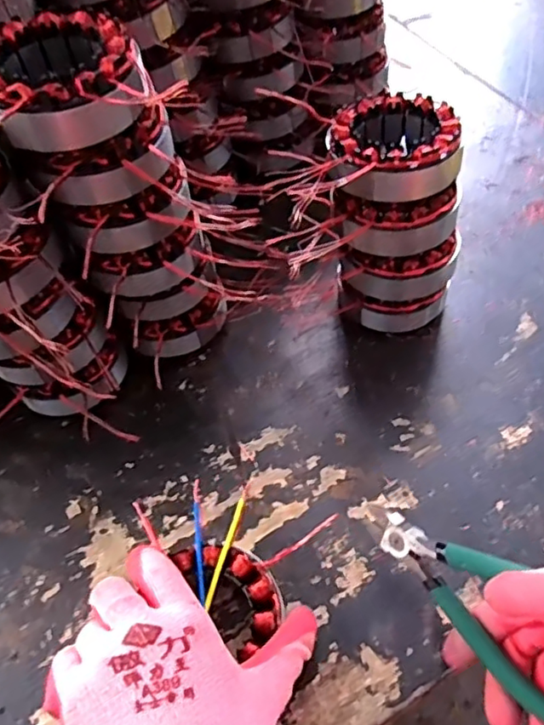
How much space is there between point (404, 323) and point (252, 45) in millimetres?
258

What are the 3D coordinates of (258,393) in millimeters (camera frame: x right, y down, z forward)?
(-10, 24, 457)

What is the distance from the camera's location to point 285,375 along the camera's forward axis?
464 millimetres

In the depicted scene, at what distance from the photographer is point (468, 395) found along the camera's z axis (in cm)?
43.9

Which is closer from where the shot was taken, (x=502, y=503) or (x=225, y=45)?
(x=502, y=503)

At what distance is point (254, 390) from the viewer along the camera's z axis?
459mm

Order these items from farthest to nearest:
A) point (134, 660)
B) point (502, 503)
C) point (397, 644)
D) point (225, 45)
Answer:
1. point (225, 45)
2. point (502, 503)
3. point (397, 644)
4. point (134, 660)

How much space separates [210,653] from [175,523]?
13.7cm

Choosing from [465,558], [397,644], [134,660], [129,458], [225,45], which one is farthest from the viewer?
[225,45]

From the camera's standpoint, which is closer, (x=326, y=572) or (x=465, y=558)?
(x=465, y=558)

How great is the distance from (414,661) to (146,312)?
0.950ft

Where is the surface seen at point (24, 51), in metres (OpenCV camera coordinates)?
(-0.135, -0.169, 0.337)

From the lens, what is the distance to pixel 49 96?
11.75 inches

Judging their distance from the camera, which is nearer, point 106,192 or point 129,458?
point 106,192

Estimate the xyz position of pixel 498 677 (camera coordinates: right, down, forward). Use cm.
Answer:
(11.7, 16.2, 29.5)

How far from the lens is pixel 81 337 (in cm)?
40.9

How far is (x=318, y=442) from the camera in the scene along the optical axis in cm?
42.5

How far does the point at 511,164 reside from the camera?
577 millimetres

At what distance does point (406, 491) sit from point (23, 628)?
25.6cm

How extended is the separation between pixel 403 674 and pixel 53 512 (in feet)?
0.817

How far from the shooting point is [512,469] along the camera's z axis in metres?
0.398

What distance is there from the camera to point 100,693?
249 mm

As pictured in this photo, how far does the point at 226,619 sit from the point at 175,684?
0.107 meters
